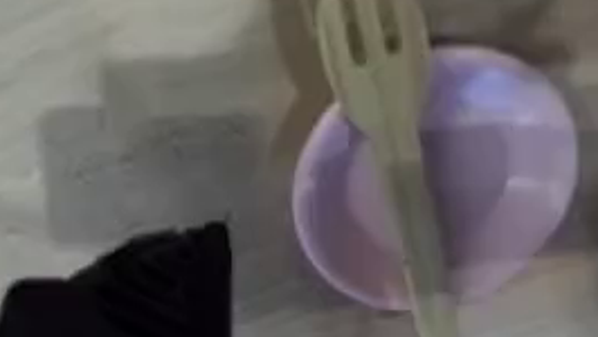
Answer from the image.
- the pink plate near [500, 187] to the pale wooden fork near [387, 108] straight line: 5.0 centimeters
- depth to the pink plate near [500, 187]: 23.7 centimeters
- camera-nearest of the pale wooden fork near [387, 108] and the spot at pixel [482, 254]: the pale wooden fork near [387, 108]
- estimated depth of the spot at pixel [590, 37]: 22.8 centimeters
- range the spot at pixel [198, 169] to the spot at pixel [482, 254]: 8.7 centimeters
- spatial distance the spot at pixel [590, 37] to the spot at pixel [55, 19]: 14.1 centimeters
- distance from the spot at pixel [293, 228] to the spot at pixel [259, 111]: 3.8 centimeters
